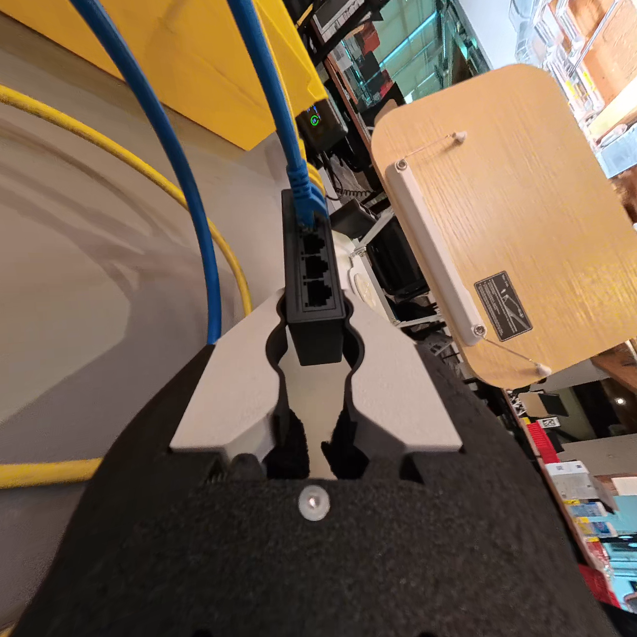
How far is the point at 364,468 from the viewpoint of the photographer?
0.694 feet

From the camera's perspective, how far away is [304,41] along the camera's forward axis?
87.66 inches

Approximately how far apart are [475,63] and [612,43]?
6.708ft

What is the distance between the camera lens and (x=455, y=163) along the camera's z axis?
0.305 metres

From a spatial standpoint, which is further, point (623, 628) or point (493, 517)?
point (623, 628)

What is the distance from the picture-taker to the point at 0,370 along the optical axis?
0.296ft

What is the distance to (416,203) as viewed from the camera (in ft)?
0.906

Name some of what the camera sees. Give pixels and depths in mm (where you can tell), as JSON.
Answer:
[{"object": "blue cord", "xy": [303, 187]}, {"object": "black switch", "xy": [312, 272], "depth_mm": 127}, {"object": "table", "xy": [69, 275], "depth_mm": 117}, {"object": "yellow cord", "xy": [138, 160]}]

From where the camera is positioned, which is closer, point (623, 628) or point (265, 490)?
point (265, 490)

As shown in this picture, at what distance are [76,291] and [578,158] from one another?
0.477 m

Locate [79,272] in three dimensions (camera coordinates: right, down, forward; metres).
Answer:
(-0.108, -0.021, 0.121)

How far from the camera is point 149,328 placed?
13.7 centimetres

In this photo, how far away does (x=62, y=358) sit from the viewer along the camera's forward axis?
0.104 meters

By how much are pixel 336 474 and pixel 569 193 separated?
38.9 centimetres

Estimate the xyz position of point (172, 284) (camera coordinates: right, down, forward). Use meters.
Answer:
(-0.086, -0.020, 0.158)

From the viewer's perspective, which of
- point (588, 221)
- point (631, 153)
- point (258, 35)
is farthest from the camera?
point (631, 153)

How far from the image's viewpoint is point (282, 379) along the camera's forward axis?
0.080 m
